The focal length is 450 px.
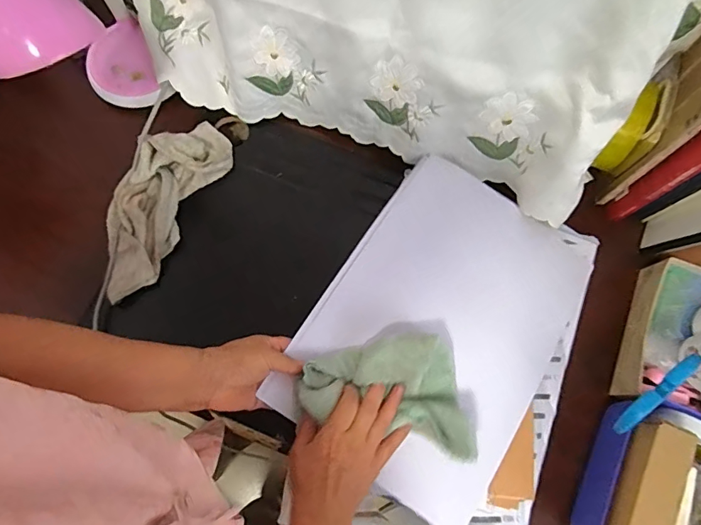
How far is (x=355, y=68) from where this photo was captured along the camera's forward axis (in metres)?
0.555

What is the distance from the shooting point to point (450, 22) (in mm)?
492

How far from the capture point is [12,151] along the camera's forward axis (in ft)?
2.126

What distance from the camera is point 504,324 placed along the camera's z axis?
56.6 cm

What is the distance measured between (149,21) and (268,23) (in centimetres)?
19.5

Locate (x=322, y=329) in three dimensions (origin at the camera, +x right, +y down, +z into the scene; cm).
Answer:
(-3.2, 7.7, 52.6)

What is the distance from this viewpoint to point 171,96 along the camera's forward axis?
63.2cm

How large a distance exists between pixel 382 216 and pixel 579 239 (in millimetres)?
271

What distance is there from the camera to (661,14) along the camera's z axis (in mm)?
417

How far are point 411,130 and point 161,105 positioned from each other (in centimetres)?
34.9

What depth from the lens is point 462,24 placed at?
48.9 centimetres

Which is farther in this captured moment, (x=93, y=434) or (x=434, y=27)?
(x=434, y=27)

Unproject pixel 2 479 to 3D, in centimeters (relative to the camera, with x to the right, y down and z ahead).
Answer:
(-15.6, 9.7, 20.3)

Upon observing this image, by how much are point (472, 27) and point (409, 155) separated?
0.566 ft

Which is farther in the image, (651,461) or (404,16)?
(404,16)

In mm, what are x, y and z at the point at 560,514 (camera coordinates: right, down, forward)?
(243, 291, 525)

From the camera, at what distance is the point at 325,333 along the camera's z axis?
52.6cm

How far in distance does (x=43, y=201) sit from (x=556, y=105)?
685 millimetres

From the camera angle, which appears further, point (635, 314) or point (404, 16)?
point (635, 314)

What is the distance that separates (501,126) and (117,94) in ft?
1.700

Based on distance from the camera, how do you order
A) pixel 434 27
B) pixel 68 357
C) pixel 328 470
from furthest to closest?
pixel 434 27
pixel 328 470
pixel 68 357

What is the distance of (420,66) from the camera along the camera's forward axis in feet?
1.738

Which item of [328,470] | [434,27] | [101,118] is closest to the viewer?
[328,470]
